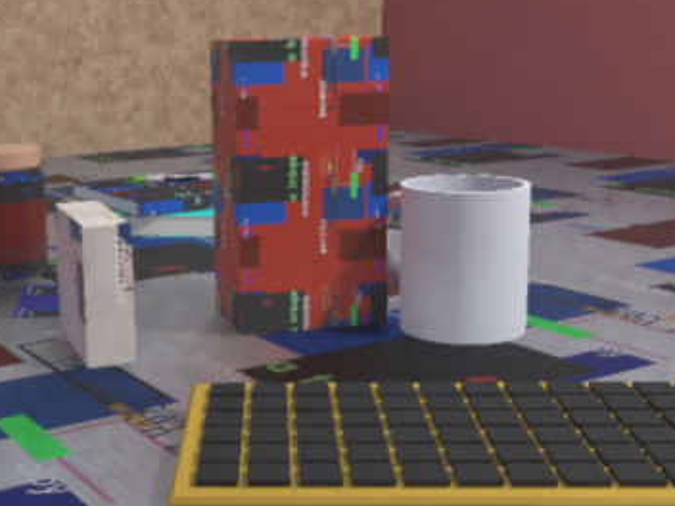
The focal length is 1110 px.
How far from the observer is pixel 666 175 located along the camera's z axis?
4.277ft

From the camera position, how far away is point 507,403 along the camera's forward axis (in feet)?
1.605

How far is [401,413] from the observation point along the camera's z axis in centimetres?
47.5

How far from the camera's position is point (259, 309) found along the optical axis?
2.130ft

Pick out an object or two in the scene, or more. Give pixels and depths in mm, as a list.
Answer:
- jar (2, 211): 769 mm
- box (300, 181): 642 mm
- keyboard (578, 459): 430 mm

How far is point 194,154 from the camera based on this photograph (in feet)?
5.087

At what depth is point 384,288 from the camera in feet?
2.207

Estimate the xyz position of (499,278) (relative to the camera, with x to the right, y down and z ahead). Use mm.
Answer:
(89, 14, 633)

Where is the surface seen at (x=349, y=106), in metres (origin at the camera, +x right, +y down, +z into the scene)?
(0.007, -0.084, 0.643)

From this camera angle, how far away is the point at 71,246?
0.599 m

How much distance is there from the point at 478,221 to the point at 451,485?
0.781ft

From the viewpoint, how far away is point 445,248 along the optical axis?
0.628m
